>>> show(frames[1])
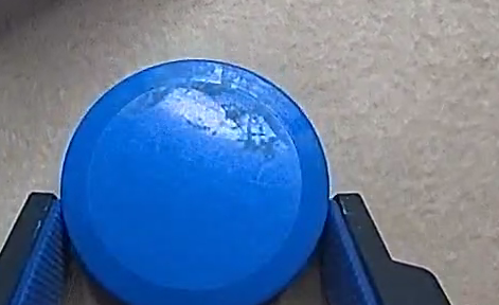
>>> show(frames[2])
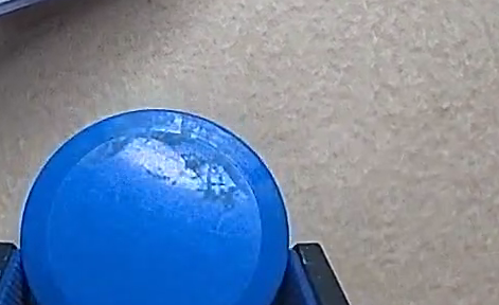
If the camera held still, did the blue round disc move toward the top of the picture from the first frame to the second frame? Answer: no
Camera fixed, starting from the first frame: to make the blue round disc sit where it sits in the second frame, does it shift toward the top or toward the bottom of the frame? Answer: toward the bottom
